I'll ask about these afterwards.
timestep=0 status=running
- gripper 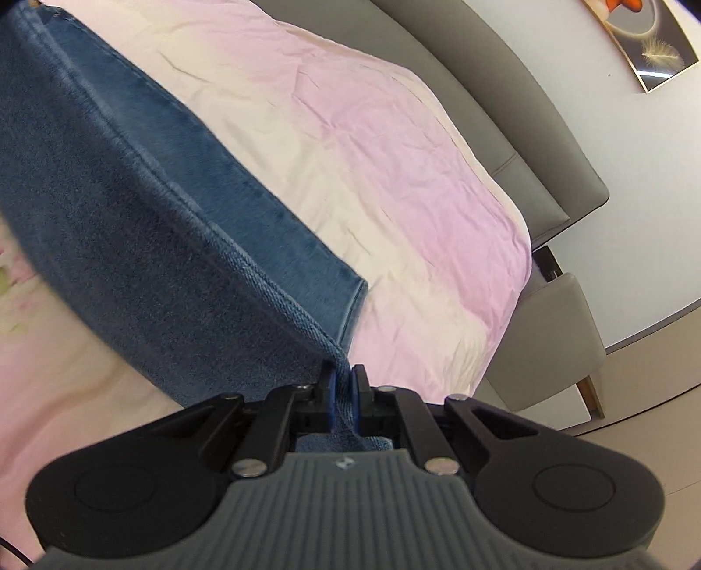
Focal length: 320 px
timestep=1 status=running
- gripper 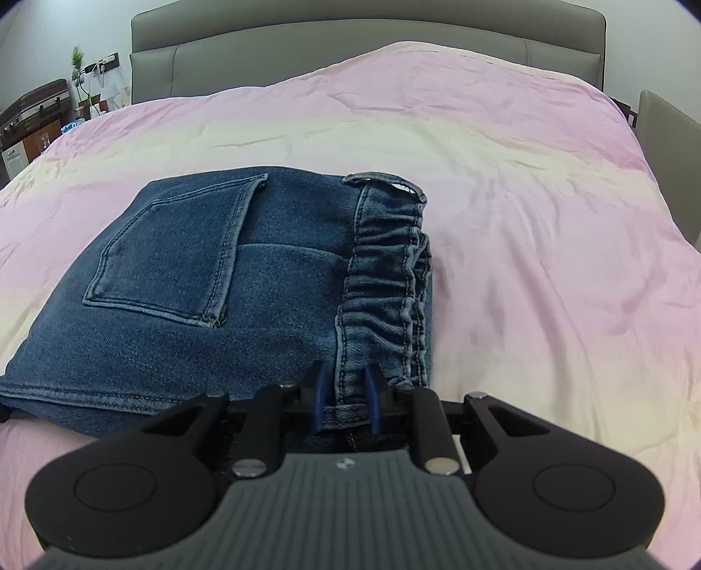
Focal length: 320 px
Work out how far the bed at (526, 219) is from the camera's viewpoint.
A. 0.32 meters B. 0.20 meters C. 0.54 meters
A.
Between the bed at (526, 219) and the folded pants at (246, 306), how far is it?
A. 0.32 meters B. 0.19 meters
A.
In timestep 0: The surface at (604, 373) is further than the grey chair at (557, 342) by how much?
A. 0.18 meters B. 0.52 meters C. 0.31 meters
C.
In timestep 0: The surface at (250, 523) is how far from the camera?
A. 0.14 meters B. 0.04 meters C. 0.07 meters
B.
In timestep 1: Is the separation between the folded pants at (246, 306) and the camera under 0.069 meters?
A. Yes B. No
B.
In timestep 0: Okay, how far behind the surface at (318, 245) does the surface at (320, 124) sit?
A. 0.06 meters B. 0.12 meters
B.
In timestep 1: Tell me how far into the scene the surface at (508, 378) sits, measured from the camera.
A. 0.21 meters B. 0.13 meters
A.
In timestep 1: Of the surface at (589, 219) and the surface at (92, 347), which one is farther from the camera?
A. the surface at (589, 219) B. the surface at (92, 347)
A.
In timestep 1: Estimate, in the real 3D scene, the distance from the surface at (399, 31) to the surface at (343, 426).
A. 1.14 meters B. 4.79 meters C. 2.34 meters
A.
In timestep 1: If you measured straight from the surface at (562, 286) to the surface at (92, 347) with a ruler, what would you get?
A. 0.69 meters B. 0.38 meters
B.
